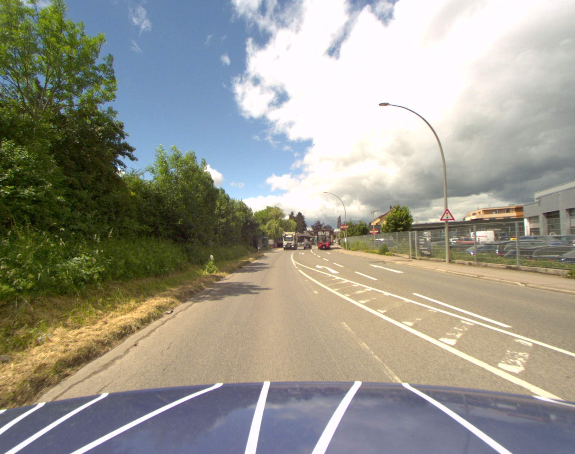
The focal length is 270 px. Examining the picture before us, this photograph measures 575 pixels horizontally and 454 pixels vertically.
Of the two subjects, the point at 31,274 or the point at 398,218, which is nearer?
the point at 31,274

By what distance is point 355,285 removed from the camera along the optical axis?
33.4ft

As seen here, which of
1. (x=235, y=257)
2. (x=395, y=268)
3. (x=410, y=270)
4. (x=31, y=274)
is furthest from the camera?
(x=235, y=257)

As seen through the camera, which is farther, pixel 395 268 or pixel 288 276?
pixel 395 268

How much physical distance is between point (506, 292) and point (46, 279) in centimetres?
1241

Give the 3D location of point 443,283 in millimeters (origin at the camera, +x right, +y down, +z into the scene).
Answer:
(5841, 2162, 10569)

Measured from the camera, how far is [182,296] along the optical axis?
779cm

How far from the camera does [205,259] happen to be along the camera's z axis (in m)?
16.1

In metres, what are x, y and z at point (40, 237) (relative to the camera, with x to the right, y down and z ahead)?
(-6.10, 0.26, 6.19)

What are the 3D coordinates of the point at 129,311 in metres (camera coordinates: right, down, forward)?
(-3.83, 2.03, 6.11)

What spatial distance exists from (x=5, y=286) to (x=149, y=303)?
10.5 feet

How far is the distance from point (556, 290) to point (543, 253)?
331 cm

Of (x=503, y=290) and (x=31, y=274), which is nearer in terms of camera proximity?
(x=31, y=274)

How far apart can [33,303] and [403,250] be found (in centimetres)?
2424

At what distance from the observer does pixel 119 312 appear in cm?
575

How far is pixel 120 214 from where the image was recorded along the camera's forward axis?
10058 millimetres

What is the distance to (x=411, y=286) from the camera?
9908 mm

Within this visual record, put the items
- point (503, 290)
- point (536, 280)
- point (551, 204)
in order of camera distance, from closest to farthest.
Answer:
point (503, 290) < point (536, 280) < point (551, 204)

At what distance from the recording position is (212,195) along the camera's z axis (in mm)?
19315

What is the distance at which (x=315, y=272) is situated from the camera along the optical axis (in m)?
14.5

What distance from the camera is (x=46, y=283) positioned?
5.23 m

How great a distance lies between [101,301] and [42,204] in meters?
2.87

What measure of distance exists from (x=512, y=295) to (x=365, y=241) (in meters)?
27.5
